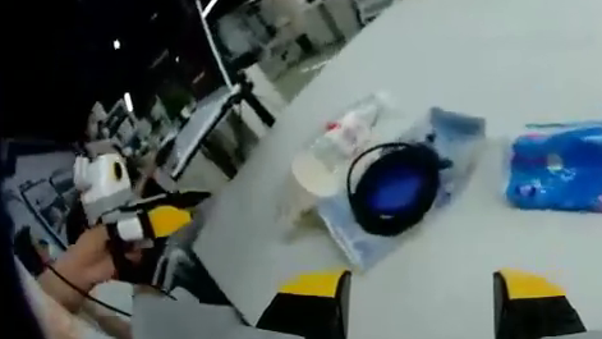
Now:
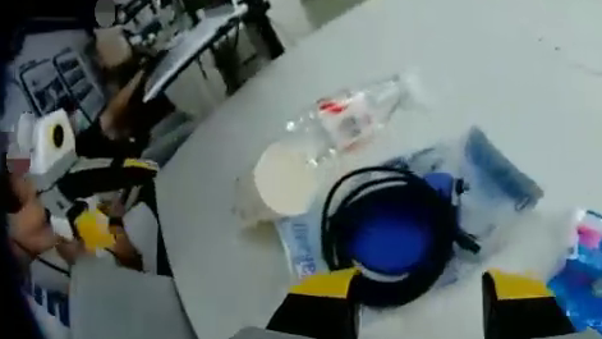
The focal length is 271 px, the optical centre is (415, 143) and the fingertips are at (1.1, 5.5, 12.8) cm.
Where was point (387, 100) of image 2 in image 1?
[370, 113]
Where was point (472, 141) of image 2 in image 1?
[433, 115]
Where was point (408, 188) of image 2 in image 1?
[399, 153]
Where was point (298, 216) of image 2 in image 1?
[331, 197]
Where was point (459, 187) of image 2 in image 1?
[430, 137]
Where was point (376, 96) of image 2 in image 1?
[362, 112]
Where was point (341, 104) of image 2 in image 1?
[341, 122]
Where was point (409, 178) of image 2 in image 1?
[398, 147]
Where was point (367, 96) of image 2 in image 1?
[356, 113]
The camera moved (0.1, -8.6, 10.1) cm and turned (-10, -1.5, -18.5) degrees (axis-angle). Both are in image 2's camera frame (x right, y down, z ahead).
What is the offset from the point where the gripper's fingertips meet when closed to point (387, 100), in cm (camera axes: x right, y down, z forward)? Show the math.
Match in image 1: (370, 113)
Lens distortion: small
With the camera's turn undone = (370, 113) rotated by (10, 1.5, 18.5) degrees = (396, 52)
Shift in y = 52 - 100 = -48 px
Pixels from centre = 52 - 143 = -91 px
Depth = (focal length × move down - pixels from centre × move ahead) / shift = (271 × (-8.6) - (-91) × 10.1) / (-48) = (-2330.6 - (-919.1)) / (-48) = -1411.5 / (-48) = 29.4 cm
Right of the camera = (x - centre x) × depth / focal length = (387 - 415) × 29.4 / 271 = -3.0 cm
Down from the camera = (y - centre y) × depth / focal length = (100 - 143) × 29.4 / 271 = -4.7 cm
From the fingertips = (right, down, depth) - fingertips = (-3.0, -4.7, 29.4) - (1.1, 5.5, 12.8) = (-4.1, -10.2, 16.6) cm
Would closing now pinch that exact spot? no
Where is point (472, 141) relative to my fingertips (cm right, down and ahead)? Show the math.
Match in image 1: (433, 115)
Lens distortion: small
With the camera's turn undone = (433, 115) rotated by (10, 1.5, 18.5) degrees = (457, 75)
Shift in y = 75 - 141 = -66 px
Pixels from centre = 75 - 143 = -68 px
Depth = (focal length × move down - pixels from centre × move ahead) / shift = (271 × (-8.6) - (-68) × 10.1) / (-66) = (-2330.6 - (-686.8)) / (-66) = -1643.8 / (-66) = 24.9 cm
Right of the camera = (x - centre x) × depth / focal length = (472 - 415) × 24.9 / 271 = 5.2 cm
Down from the camera = (y - centre y) × depth / focal length = (141 - 143) × 24.9 / 271 = -0.2 cm
From the fingertips = (right, down, depth) - fingertips = (5.2, -0.2, 24.9) - (1.1, 5.5, 12.8) = (4.1, -5.7, 12.1) cm
Would closing now pinch that exact spot? no
